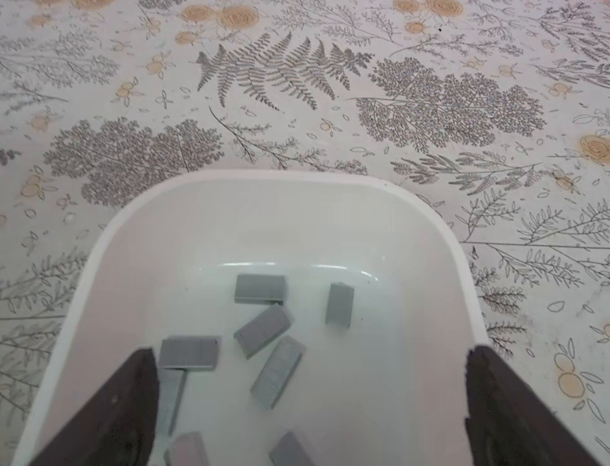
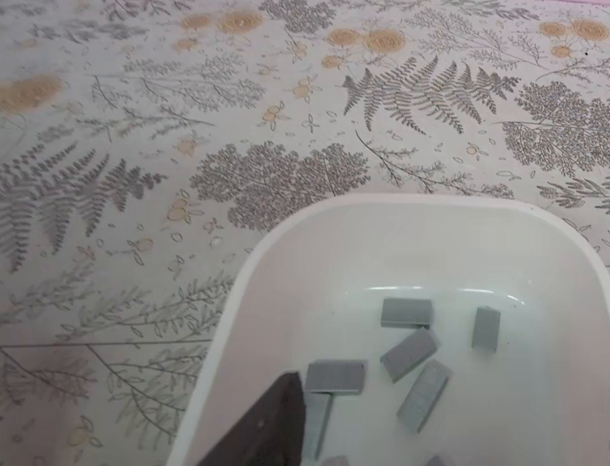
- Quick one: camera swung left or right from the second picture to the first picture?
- Right
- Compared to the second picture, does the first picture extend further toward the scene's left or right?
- Right
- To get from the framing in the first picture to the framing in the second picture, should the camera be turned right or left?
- Left
